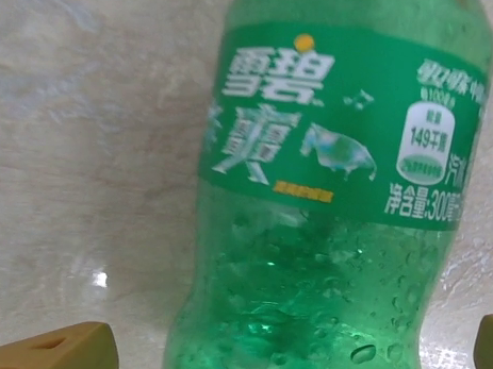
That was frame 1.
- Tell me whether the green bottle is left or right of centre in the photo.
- right
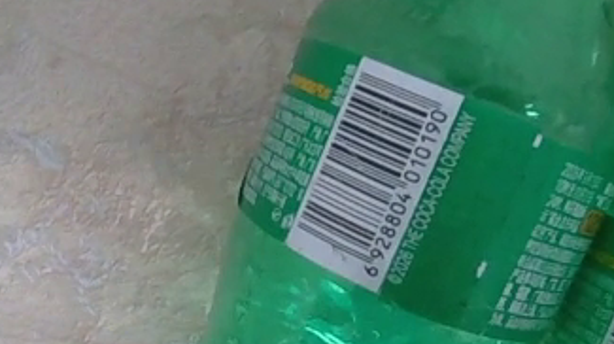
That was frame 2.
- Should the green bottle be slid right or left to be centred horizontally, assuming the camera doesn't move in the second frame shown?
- left
